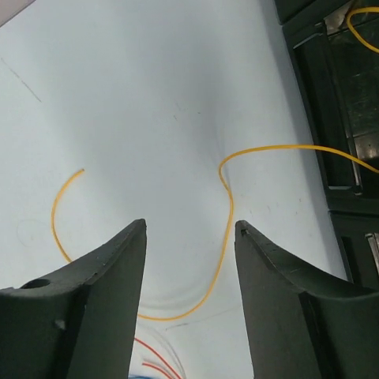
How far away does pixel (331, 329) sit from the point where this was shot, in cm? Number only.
5.1
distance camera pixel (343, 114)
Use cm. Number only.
17.6
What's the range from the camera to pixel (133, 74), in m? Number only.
0.251
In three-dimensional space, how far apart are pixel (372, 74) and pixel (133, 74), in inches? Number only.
6.9
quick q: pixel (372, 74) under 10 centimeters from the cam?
no
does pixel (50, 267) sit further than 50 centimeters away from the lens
no
